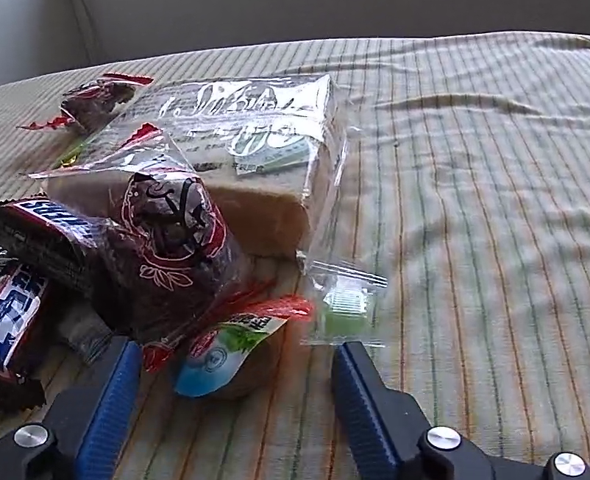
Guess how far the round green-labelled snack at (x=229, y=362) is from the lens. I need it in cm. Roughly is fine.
11 centimeters
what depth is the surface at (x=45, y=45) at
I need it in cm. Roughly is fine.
67 centimeters
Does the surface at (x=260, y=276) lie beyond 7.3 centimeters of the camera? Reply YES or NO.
YES
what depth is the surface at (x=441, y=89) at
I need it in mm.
263 millimeters
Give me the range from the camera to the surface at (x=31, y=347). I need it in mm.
120 millimeters
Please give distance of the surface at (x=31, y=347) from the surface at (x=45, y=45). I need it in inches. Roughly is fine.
30 inches
